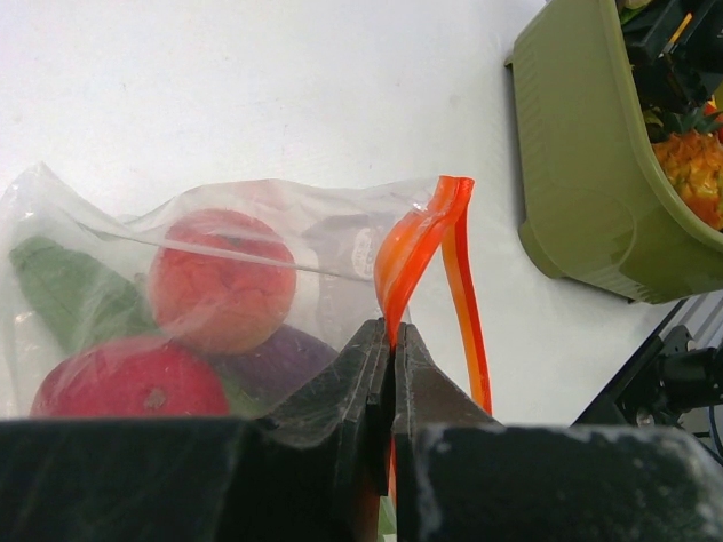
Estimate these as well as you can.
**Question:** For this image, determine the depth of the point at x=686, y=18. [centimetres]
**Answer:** 39.3 centimetres

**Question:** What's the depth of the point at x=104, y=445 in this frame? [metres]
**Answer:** 0.035 metres

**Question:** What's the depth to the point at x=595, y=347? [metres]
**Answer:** 0.516 metres

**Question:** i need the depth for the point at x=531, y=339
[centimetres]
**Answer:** 47.2 centimetres

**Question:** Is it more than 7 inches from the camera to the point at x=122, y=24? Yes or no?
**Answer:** yes

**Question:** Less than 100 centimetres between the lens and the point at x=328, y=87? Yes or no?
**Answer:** yes

